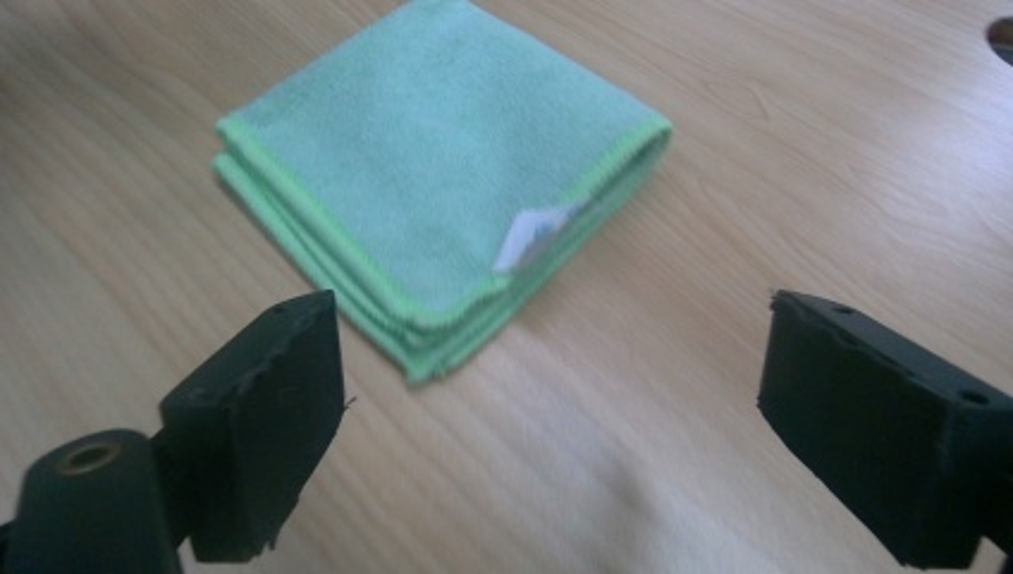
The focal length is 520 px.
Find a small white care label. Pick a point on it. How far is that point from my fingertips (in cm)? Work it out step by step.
Where the fingertips would meet: pixel (546, 316), depth ~ 11.2 cm
Small white care label: pixel (536, 226), depth ~ 16.6 cm
Ahead = object depth - fingertip depth = 16.6 - 11.2 = 5.4 cm
Right of the fingertips ~ 0.1 cm
Down from the fingertips ~ -2.6 cm
Straight-line distance = sqrt(ahead**2 + right**2 + down**2) = sqrt(5.4**2 + 0.1**2 + (-2.6)**2) = 6.0 cm
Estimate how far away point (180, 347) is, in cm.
16.3
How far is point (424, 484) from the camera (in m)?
0.145
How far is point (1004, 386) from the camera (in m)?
0.160
